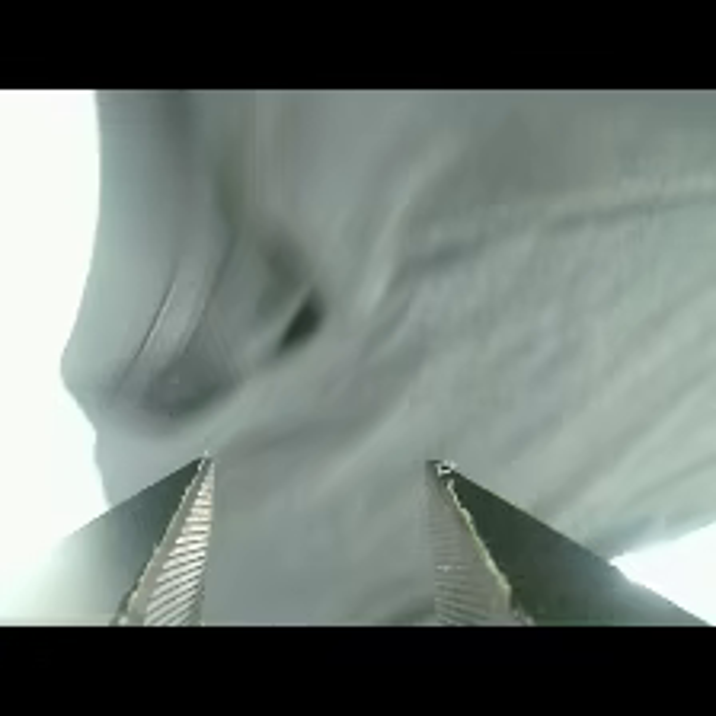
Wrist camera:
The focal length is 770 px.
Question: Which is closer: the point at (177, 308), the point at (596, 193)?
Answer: The point at (177, 308) is nearer.

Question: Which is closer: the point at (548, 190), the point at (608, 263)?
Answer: The point at (548, 190) is nearer.

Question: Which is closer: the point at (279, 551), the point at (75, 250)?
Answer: The point at (75, 250) is nearer.

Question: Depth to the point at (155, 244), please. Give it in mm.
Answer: Estimated at 193 millimetres.

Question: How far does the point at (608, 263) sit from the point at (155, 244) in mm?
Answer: 168 millimetres

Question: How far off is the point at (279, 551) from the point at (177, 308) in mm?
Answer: My estimate is 125 millimetres.

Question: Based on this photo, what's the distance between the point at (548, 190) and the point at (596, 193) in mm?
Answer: Approximately 21 millimetres.

